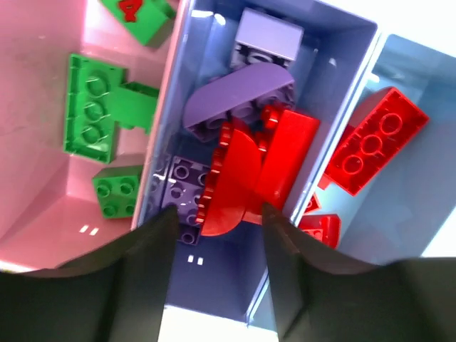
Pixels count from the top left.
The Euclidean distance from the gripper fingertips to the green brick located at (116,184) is 8.2 centimeters.
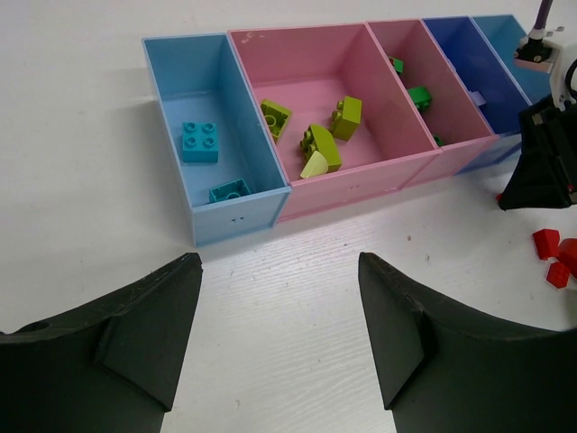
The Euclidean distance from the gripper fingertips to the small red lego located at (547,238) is 36.8 centimeters.
